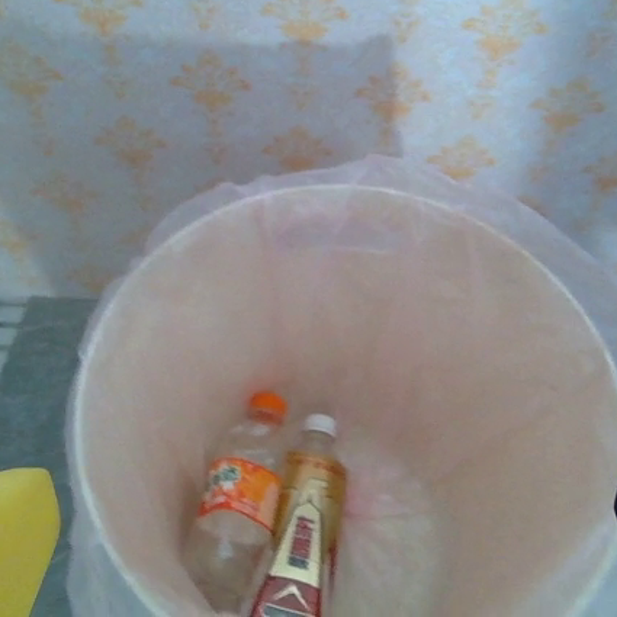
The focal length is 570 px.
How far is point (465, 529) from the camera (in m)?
0.43
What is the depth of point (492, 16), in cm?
40.1
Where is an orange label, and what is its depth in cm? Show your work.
Position in the image: (241, 487)
Edges: (209, 485), (278, 499)
Size in the image = √((278 − 209)² + (499 − 485)²) = 70 px
Actual size ≈ 5.5 cm
Distance = focal length × actual size / size in the image = 570 × 5.5 / 70 = 44.8 cm
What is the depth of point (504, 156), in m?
0.49
